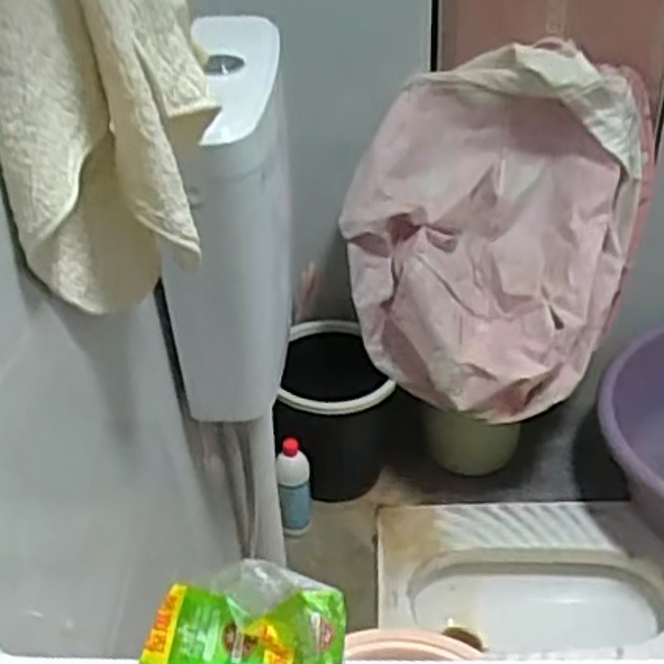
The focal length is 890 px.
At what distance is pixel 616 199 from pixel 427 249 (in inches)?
12.20

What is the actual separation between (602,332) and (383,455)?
0.448 m

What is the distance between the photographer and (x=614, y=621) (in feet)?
5.083

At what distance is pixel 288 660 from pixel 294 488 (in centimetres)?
111.0

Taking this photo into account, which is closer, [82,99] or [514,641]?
[82,99]

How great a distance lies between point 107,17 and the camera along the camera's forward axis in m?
0.596

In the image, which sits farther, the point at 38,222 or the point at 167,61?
the point at 167,61

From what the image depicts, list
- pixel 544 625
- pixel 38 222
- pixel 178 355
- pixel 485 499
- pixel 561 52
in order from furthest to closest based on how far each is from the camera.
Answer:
pixel 485 499, pixel 544 625, pixel 561 52, pixel 178 355, pixel 38 222

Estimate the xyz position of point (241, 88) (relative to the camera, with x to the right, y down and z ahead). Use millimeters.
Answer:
(-103, -275, 1042)

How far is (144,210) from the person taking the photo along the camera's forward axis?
25.32 inches

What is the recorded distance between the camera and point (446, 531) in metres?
1.613

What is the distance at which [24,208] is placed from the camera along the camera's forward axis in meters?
0.582

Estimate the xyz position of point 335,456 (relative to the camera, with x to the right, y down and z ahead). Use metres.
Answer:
(0.006, 0.226, 1.593)

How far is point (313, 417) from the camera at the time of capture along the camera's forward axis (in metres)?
1.518

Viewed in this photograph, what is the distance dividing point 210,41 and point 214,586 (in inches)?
33.67

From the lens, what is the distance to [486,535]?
1591 mm

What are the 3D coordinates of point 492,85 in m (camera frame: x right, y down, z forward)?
(0.257, -0.391, 1.461)

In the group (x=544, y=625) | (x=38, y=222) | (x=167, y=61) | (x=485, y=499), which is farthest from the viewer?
(x=485, y=499)

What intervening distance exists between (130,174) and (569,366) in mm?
965

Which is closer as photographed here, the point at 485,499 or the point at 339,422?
the point at 339,422

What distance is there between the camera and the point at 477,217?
153.4 cm

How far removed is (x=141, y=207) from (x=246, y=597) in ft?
0.999

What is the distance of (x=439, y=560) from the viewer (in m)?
1.548
